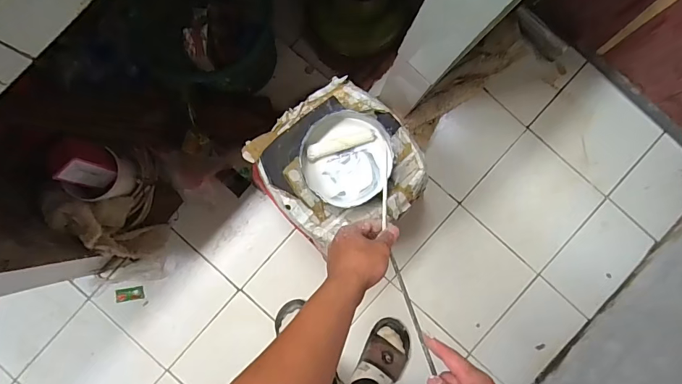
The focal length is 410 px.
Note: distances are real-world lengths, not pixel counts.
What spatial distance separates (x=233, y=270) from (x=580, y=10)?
1.165 metres

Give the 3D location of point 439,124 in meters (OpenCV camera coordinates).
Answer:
(0.281, -0.192, 1.168)

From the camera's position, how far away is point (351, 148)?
2.238 feet

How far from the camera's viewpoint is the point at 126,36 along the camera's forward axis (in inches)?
39.44

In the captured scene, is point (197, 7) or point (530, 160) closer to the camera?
point (197, 7)

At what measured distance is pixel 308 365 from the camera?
0.354 metres

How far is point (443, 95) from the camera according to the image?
44.65 inches

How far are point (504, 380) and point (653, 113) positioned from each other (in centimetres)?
84.1

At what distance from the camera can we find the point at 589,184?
116.6 cm

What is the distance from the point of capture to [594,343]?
1.065 meters

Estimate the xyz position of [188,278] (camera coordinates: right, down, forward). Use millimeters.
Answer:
(-437, 248, 1171)

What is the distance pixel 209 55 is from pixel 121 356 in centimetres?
86.1

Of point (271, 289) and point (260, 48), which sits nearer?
point (260, 48)

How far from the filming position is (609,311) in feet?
3.664

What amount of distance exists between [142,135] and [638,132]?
1.374 meters

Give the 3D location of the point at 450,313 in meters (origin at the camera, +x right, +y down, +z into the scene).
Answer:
(0.309, 0.341, 1.148)

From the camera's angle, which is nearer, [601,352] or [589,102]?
[601,352]

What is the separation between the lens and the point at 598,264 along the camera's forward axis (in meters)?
1.178

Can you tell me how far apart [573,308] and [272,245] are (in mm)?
865

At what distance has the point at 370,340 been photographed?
44.78 inches

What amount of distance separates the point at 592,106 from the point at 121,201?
4.406ft
